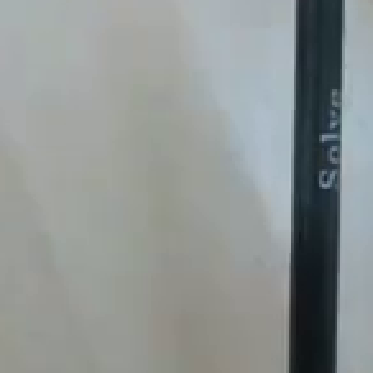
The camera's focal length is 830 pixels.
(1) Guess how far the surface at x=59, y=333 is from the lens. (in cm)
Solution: 15.9 cm
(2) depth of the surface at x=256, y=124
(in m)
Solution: 0.169 m
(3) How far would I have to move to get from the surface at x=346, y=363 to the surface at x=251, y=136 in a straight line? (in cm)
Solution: 4.9 cm
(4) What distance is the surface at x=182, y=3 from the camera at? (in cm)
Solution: 17.4 cm
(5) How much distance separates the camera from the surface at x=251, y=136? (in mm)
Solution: 168 mm
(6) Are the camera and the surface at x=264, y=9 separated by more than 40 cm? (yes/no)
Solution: No
